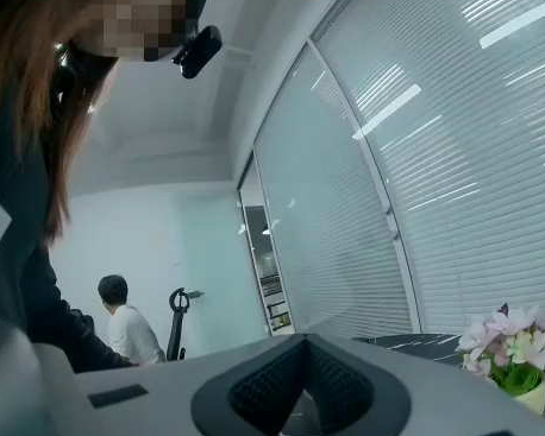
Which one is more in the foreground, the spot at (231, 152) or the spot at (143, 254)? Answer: The spot at (143, 254)
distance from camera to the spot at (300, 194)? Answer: 1.15 m
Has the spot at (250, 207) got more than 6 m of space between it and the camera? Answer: Nope
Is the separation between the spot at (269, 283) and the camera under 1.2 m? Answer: Nope
